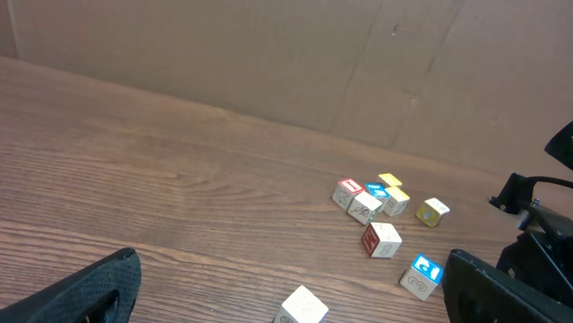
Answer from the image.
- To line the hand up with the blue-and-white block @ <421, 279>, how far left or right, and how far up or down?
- 14.1 cm to the right; 17.2 cm down
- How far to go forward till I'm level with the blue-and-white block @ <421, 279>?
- 14.9 cm
